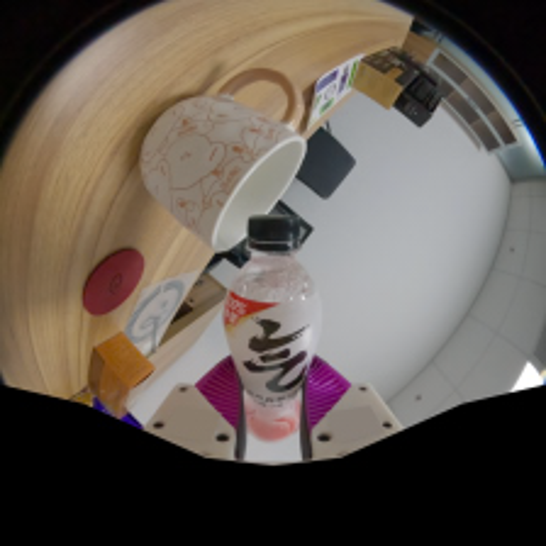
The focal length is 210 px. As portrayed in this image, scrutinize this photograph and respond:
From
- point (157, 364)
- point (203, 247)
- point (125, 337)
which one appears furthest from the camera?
point (157, 364)

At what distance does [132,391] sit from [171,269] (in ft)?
0.627

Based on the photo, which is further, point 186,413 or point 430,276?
point 430,276

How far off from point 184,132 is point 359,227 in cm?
153.2

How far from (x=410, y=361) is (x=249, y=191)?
6.977ft

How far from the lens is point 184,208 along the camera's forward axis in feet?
0.331

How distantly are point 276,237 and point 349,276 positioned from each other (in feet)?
4.968

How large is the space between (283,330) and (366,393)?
0.057 meters

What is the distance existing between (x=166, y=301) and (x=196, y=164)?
0.329m

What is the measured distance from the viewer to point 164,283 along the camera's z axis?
0.305 metres

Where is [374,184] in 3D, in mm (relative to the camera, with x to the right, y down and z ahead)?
(755, -661, 1371)

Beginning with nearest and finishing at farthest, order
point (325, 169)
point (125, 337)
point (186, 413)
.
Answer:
point (186, 413) → point (125, 337) → point (325, 169)

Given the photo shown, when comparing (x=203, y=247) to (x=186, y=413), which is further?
(x=203, y=247)

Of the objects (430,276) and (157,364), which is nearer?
(157,364)

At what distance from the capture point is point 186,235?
267 mm

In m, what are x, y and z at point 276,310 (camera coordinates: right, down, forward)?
(0.001, 0.017, 0.095)

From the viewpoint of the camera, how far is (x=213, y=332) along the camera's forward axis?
1.574 m

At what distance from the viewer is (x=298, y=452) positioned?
0.961 m

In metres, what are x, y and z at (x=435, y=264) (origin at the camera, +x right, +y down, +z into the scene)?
(1.352, -0.066, 1.397)

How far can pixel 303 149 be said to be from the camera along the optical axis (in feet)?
0.413

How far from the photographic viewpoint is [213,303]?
981 millimetres

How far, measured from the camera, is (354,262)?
148.3cm

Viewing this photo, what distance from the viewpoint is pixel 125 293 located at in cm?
20.6
